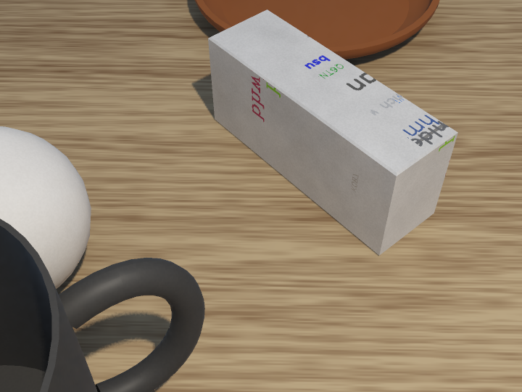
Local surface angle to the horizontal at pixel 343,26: 0°
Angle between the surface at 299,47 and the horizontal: 0°
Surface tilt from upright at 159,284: 17°
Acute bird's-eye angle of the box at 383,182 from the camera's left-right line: 50°
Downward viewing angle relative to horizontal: 48°
